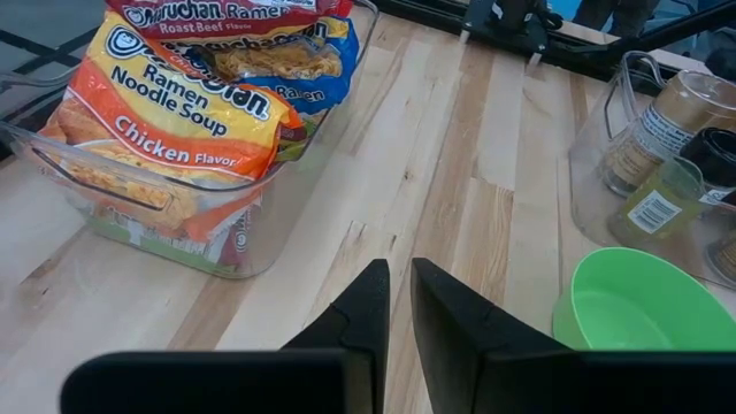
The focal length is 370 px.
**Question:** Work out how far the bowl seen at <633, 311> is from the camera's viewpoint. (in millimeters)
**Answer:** Approximately 295 mm.

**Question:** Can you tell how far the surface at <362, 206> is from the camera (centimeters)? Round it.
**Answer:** That's 32 cm.

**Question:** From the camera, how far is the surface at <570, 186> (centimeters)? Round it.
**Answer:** The depth is 38 cm.

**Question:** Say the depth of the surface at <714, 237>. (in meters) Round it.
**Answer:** It's 0.35 m away.

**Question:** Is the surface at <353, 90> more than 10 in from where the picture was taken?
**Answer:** yes

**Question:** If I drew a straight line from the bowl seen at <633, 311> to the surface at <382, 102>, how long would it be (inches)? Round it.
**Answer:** Straight line: 12 in.

